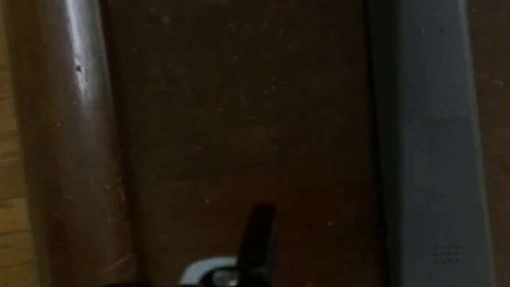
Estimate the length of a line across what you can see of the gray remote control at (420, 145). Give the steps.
Actual span: about 4.4 cm
Edges: (376, 149), (480, 140)
Apparent span = sqrt((480 - 376)^2 + (149 - 140)^2) = 104 px
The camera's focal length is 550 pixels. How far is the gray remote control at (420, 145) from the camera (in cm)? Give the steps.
Depth = focal length * actual span / apparent span = 550 * 4.4 / 104 = 23.3 cm
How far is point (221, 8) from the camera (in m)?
0.250
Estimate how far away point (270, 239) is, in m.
0.136
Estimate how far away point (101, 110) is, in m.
0.230
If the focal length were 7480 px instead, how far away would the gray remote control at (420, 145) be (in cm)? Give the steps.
Depth = focal length * actual span / apparent span = 7480 * 4.4 / 104 = 316.5 cm
